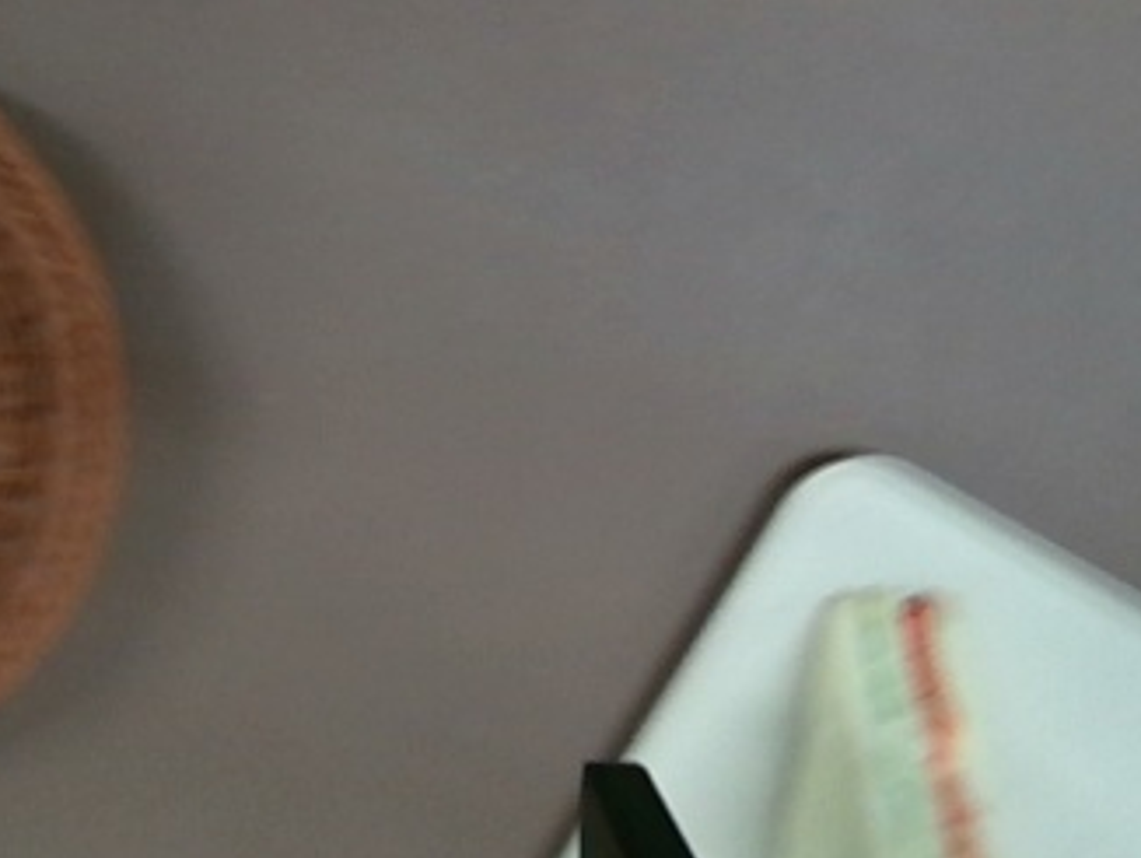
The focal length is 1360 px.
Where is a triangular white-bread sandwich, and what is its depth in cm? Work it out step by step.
Pixel: (880, 824)
Endpoints: (779, 816), (976, 784)
Span in the image = sqrt((976 - 779)**2 + (816 - 784)**2) = 200 px
Real span ~ 8.0 cm
Depth = focal length * real span / span in the image = 1360 * 8.0 / 200 = 54.4 cm
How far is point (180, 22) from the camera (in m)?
0.523
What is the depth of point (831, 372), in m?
0.539
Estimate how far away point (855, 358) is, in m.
0.538
